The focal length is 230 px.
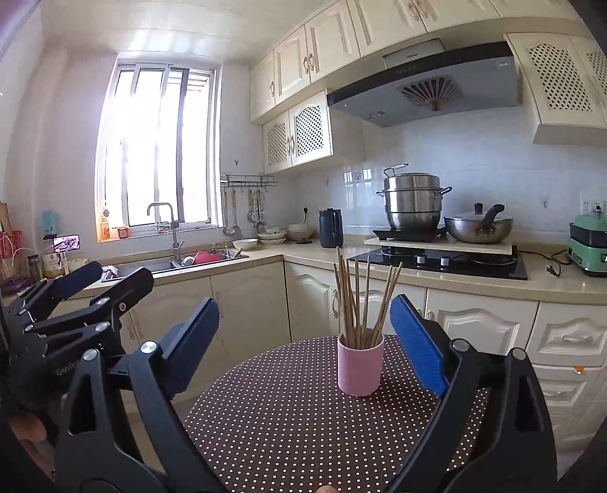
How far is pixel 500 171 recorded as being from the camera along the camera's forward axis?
832 millimetres

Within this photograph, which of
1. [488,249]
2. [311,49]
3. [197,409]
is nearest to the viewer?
[197,409]

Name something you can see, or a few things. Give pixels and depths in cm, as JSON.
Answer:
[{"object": "desk", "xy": [285, 417], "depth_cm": 29.6}, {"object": "chopsticks", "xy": [347, 310], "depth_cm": 39.5}, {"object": "pink cup", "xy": [360, 368], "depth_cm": 32.8}]

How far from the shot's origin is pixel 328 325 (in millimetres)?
1098

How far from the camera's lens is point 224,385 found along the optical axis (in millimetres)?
373

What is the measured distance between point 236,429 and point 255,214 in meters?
1.629

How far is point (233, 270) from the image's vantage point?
3.621ft

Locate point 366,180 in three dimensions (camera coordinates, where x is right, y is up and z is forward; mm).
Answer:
(415, 358, 1513)

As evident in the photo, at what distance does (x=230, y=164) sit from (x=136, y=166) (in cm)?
73.0

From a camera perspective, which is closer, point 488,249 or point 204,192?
point 488,249

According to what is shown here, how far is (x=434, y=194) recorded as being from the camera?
0.883 m

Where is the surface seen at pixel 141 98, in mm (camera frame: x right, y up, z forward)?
(-1235, 1025, 1214)

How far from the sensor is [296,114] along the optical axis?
4.844ft

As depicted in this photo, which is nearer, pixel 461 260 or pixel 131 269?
pixel 461 260

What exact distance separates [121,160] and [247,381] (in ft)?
5.264

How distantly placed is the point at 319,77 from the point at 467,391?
141.5cm

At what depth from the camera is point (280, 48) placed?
1.336m

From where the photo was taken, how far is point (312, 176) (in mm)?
1882
